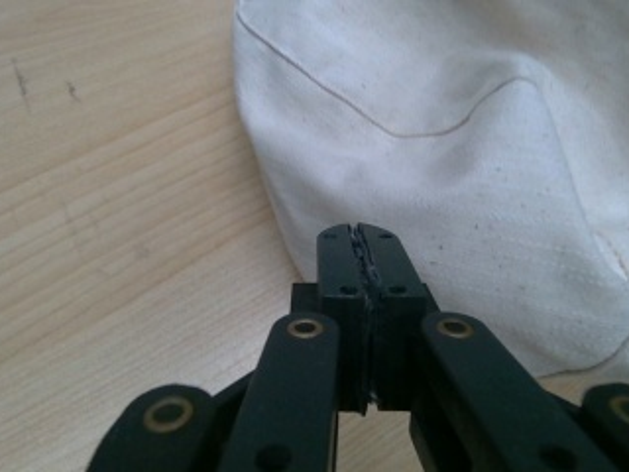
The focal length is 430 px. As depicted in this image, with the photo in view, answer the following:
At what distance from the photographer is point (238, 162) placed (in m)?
0.182

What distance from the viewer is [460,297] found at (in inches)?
5.25

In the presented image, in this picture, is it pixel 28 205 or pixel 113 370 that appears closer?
pixel 113 370

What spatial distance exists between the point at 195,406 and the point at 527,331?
0.103 metres

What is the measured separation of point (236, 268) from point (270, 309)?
0.068ft

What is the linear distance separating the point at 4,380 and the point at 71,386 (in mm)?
23

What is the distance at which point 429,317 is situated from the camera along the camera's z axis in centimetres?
7.5

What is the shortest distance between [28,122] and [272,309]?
0.483 feet

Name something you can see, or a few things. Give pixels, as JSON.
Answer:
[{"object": "cap", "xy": [480, 168]}]

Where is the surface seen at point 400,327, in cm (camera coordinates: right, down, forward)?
(1.6, 1.7, 7.9)

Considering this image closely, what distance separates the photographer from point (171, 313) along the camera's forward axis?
5.92 inches

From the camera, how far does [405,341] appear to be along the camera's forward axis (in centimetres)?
7.9

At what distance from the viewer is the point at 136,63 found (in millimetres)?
212

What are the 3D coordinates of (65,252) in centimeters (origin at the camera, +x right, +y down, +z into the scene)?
(-9.6, 0.6, 16.2)

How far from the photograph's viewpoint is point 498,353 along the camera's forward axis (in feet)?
0.214

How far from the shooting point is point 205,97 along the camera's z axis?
0.201 m

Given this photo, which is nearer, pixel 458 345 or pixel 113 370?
pixel 458 345

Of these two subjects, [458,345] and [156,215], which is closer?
[458,345]
